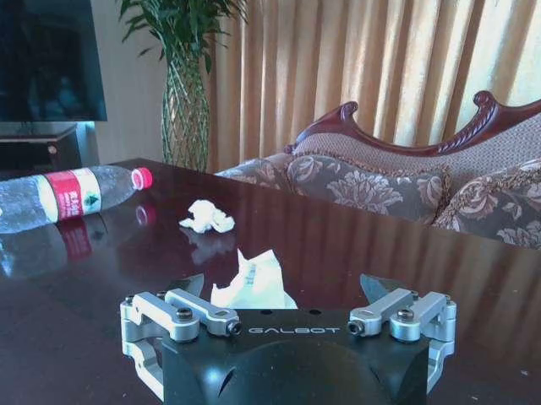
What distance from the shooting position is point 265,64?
2375 mm

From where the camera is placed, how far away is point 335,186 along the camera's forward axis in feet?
4.806

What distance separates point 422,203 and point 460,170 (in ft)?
0.783

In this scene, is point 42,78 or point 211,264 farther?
point 42,78

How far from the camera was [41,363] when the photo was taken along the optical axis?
0.756 feet

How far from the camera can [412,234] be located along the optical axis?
42.0 centimetres

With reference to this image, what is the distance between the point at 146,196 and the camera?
21.03 inches

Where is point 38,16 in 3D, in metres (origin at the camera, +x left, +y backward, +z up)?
(1.325, -1.903, 1.092)

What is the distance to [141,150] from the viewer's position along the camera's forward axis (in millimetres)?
2805

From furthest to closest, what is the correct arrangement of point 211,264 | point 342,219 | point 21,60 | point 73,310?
point 21,60
point 342,219
point 211,264
point 73,310

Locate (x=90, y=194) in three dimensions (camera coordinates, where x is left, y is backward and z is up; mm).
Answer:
(234, -437, 13)

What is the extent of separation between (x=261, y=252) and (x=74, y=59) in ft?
7.416

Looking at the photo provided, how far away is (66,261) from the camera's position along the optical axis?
0.348 m

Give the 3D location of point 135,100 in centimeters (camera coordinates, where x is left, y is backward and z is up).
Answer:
(106.2, -266.3, 83.9)

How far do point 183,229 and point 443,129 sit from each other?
6.342 feet

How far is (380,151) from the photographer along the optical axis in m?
1.582

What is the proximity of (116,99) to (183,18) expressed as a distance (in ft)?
3.417

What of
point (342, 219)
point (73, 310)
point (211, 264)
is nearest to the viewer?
point (73, 310)

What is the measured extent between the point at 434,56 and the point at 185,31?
1397mm

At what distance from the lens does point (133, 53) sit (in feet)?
8.353

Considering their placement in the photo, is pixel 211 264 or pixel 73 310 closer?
pixel 73 310

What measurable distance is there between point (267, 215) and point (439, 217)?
3.531ft

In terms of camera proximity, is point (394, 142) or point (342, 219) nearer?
point (342, 219)
